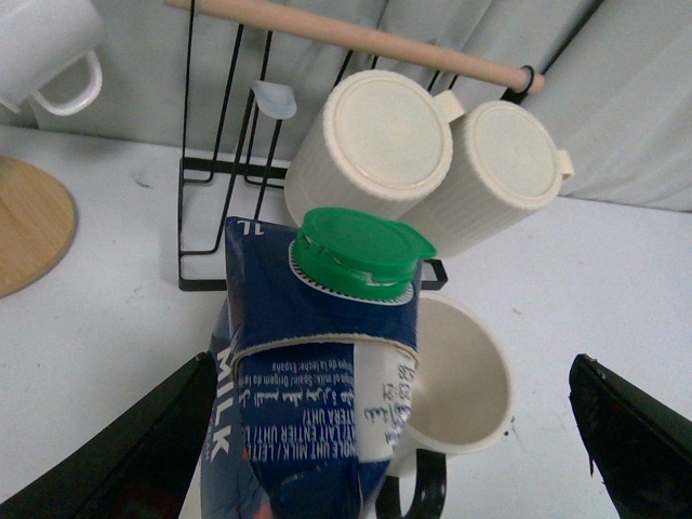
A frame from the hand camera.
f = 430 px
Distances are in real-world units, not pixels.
Give me the direct distance from the spot at pixel (309, 82) to the spot at pixel (345, 111).
=> 12.1 cm.
How far back from the lens is the spot at pixel (315, 277)?
=> 9.7 cm.
please estimate depth for the spot at pixel (345, 111)
=> 21.6 cm.
What's the depth of the spot at pixel (78, 420) in this frame?
=> 23.9 cm.
whats closer to the camera the spot at pixel (295, 484) or the spot at pixel (309, 82)
=> The spot at pixel (295, 484).
Depth reading at the spot at pixel (285, 497)?
=> 7.4 cm.
At what distance from the camera does the spot at pixel (140, 435) appear?
=> 7.1 cm.
